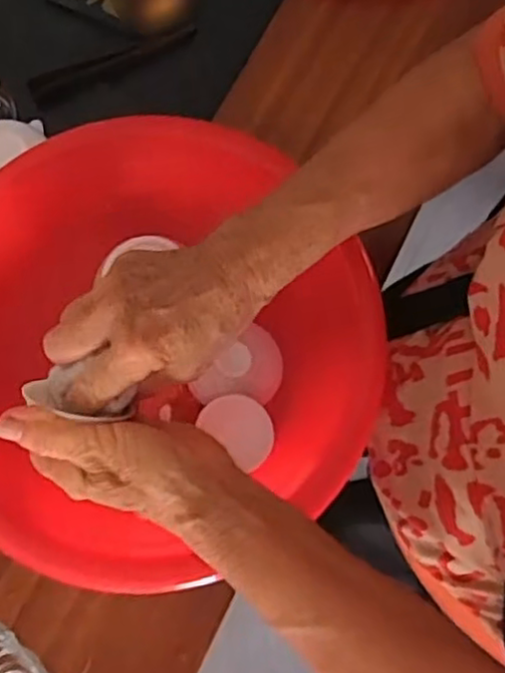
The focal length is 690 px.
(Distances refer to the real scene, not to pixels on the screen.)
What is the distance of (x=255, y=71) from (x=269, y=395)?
0.941 ft

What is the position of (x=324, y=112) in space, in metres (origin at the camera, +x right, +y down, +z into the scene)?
(0.061, -0.196, 0.598)

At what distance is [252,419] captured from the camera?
49.2cm

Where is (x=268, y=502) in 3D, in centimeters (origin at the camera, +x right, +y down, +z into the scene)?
(0.6, 8.1, 35.7)

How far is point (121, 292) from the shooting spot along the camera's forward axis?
34.9cm

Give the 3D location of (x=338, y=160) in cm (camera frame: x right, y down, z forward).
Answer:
(4.4, -9.4, 36.7)

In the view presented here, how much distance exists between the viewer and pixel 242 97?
0.588 m

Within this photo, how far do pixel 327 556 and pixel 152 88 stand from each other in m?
0.441

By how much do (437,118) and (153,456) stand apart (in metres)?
0.229

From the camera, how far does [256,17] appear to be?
604 millimetres

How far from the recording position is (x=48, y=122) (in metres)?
0.590

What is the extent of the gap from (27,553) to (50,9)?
1.541ft

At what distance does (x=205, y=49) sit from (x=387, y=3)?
0.170 metres

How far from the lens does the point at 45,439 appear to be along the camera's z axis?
1.155ft

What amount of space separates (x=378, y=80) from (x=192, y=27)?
0.172 m

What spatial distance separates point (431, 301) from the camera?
461mm

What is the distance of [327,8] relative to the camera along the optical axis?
2.008ft

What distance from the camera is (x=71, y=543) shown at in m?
0.414
